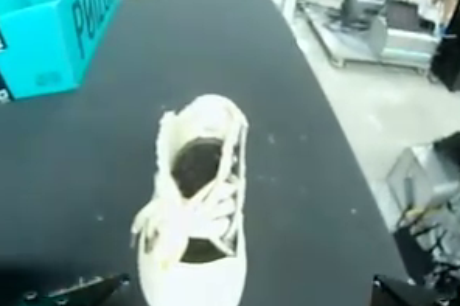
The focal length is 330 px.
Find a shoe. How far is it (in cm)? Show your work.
Position in the image: (193, 229)
Edges: (137, 212), (243, 214)
Size in pixels = sqrt((243 - 137)^2 + (214 - 212)^2) = 106 px
Actual size ≈ 8.9 cm
Distance from the camera = focal length * actual size / size in pixels = 330 * 8.9 / 106 = 27.7 cm
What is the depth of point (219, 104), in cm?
38.3
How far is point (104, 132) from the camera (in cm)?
41.6
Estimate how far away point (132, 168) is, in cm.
38.0
